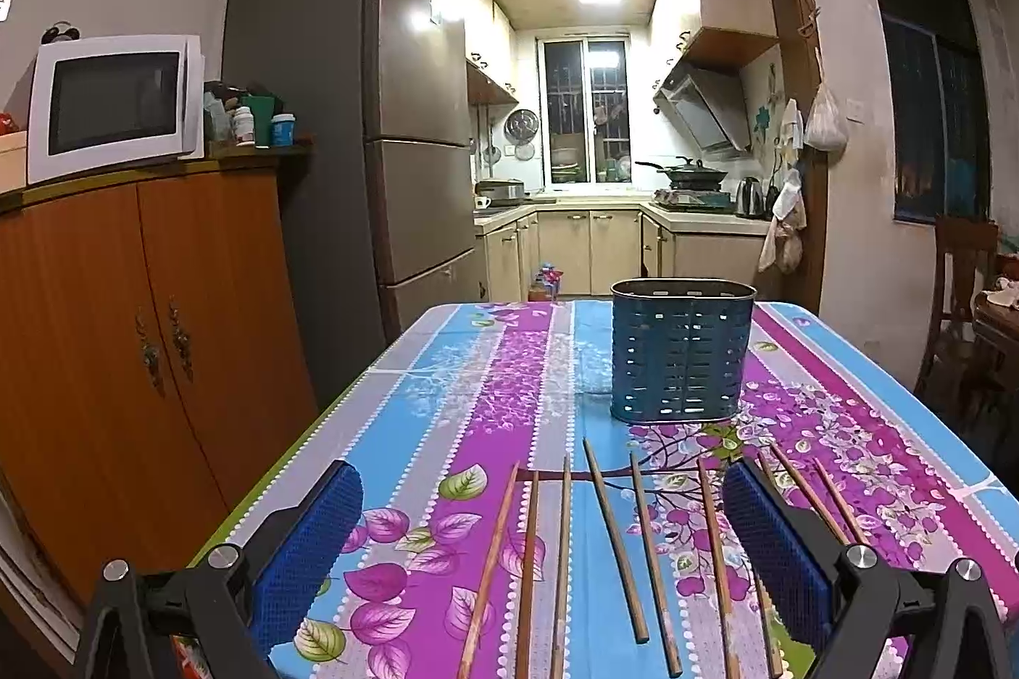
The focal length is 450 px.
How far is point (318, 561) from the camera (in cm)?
8.4
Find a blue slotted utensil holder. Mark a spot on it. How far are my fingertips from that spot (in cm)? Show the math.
Where the fingertips would meet: pixel (539, 447), depth ≈ 13.1 cm
Blue slotted utensil holder: pixel (680, 332), depth ≈ 43.1 cm
Ahead = object depth - fingertip depth = 43.1 - 13.1 = 30.0 cm
Right of the fingertips ≈ 14.0 cm
Down from the fingertips ≈ -3.3 cm
Distance = sqrt(ahead^2 + right^2 + down^2) = sqrt(30.0^2 + 14.0^2 + (-3.3)^2) = 33.3 cm
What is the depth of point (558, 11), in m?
2.802
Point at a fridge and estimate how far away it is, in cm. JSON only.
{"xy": [358, 38], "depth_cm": 84.4}
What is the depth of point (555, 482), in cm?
38.9
